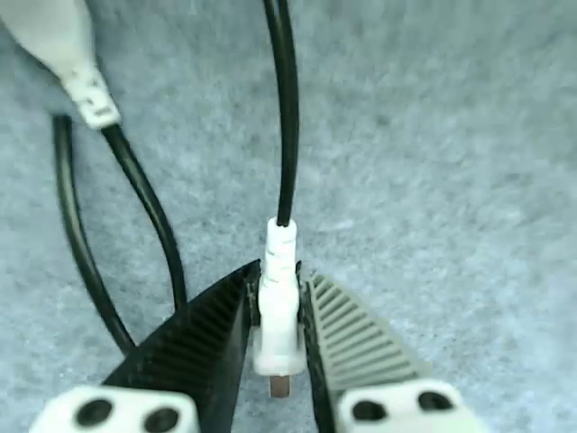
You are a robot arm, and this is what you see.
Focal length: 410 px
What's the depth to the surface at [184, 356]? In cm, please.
That's 9 cm.
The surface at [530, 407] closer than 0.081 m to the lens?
No
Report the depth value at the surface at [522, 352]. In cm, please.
About 18 cm.
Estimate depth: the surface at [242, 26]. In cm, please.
It's 14 cm away.
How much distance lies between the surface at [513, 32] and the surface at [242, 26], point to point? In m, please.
Roughly 0.09 m in a straight line.
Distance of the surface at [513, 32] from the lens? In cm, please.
Somewhere near 14 cm.
